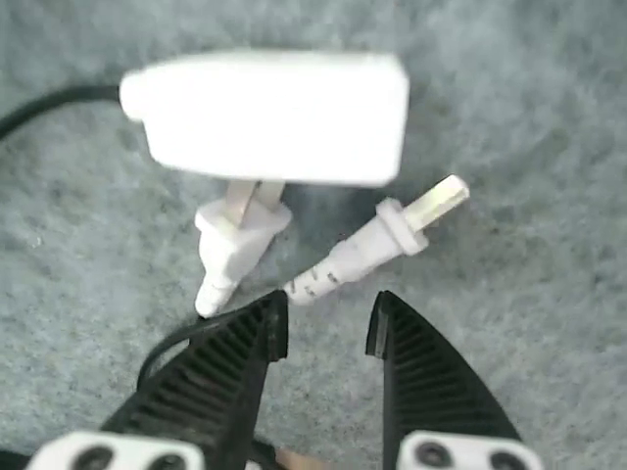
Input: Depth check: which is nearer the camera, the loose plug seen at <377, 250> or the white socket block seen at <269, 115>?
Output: The white socket block
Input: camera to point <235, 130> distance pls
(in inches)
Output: 3.3 inches
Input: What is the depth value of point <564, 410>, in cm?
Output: 15.5 centimeters
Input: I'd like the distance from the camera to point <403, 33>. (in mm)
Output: 98 millimeters
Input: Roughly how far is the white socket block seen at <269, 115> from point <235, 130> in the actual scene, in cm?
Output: 0.7 centimeters
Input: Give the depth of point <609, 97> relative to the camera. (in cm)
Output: 10.3 centimeters
